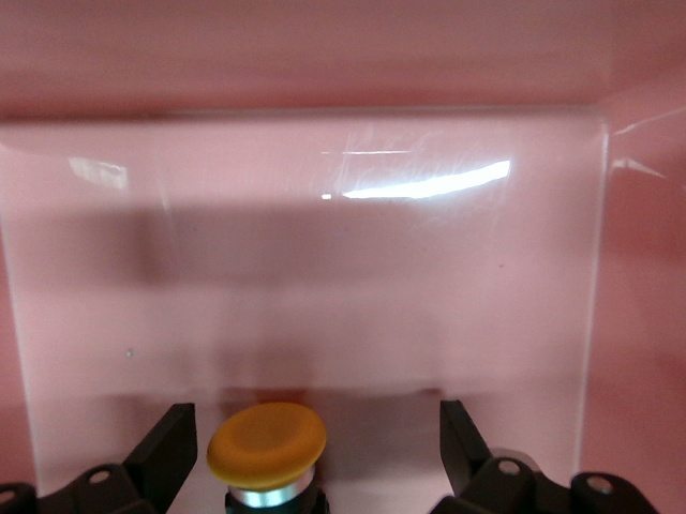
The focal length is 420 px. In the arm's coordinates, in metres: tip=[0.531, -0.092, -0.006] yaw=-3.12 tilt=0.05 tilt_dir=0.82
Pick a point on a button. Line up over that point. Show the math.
Button: at (266, 441)
Going straight down, the gripper lands at: (318, 409)
Offset right in the image ≈ -0.015 m
Offset up in the image ≈ 0.002 m
Image right, in the arm's axes = (cos(yaw), sin(yaw)) = (cos(-3.12), sin(-3.12)) = (-1.000, -0.022)
Image up, in the arm's axes = (-sin(yaw), cos(yaw)) = (0.022, -1.000)
Move = offset right × image right + offset up × image up = -0.015 × (-1.000, -0.022) + 0.002 × (0.022, -1.000) = (0.015, -0.002) m
Goal = tip + move = (0.531, -0.092) + (0.015, -0.002) = (0.546, -0.094) m
Distance to move = √(0.015² + (-0.002)²) = 0.015 m
Already lined up (within 0.02 m)? 0.015 < 0.02, so yes
